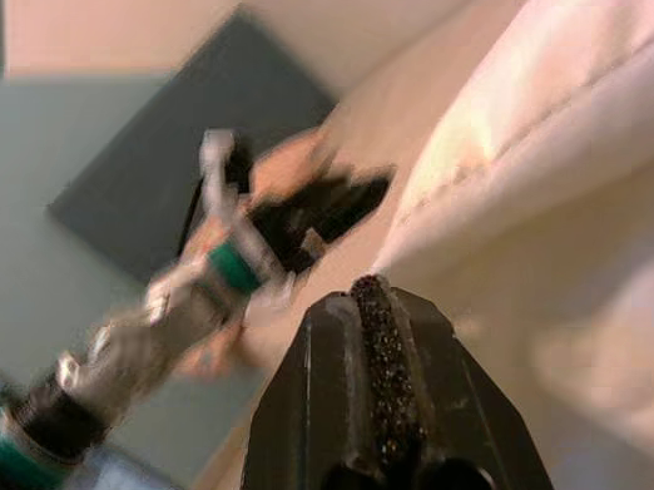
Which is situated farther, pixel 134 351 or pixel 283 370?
pixel 134 351

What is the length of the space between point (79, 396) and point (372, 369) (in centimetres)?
29.2

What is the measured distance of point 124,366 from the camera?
1.029 feet

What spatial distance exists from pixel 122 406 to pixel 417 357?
0.985 ft

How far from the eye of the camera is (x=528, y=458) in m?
0.06

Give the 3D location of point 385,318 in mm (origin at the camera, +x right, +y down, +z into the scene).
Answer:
(9, 11, 77)

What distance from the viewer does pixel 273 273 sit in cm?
35.2

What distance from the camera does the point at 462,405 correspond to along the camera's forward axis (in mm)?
64

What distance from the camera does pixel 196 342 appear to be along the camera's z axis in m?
0.35

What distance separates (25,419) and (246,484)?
0.997 feet

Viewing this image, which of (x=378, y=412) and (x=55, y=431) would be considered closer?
(x=378, y=412)

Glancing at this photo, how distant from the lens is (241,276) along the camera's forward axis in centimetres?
35.1

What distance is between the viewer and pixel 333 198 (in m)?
0.36

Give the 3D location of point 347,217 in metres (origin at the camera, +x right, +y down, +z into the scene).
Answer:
(0.014, -0.019, 0.356)

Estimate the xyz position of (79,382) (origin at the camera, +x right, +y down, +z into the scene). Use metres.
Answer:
(-0.151, 0.084, 0.305)

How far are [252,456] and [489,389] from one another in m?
0.03

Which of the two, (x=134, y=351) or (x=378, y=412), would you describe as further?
(x=134, y=351)

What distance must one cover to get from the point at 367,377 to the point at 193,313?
29.2 cm

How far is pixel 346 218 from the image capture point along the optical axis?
14.01 inches

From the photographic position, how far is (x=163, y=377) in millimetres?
336

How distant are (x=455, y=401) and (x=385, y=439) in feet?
0.03
